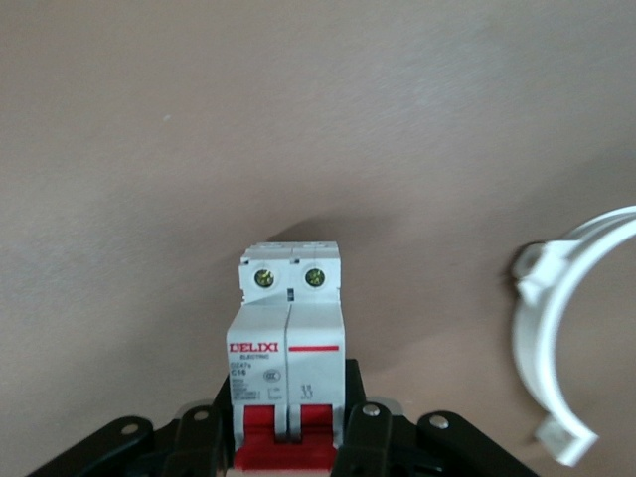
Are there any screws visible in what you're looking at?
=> Yes, several screws are visible.
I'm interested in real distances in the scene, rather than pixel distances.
How far apart, point to point, are the spot at x=176, y=54 and the spot at x=326, y=424?
=> 6.2 in
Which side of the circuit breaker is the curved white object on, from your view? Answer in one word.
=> Right
In the actual world, the spot at x=327, y=75 is how far from the circuit breaker at x=289, y=338?
=> 4.5 in
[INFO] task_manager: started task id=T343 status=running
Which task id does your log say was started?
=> The log says task T343 was started.
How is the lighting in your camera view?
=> Rather dim, with soft shadows
